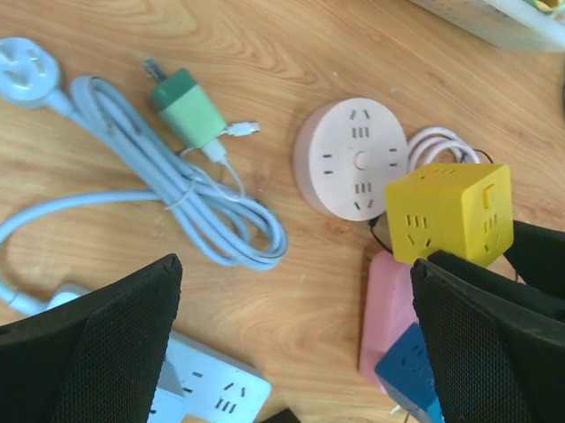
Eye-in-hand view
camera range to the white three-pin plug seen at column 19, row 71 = 21.2 centimetres
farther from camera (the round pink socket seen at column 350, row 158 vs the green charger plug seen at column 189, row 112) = The round pink socket
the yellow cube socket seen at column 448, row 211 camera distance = 22.6 centimetres
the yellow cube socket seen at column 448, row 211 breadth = 8.1 centimetres
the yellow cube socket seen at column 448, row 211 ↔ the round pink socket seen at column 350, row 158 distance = 10.5 centimetres
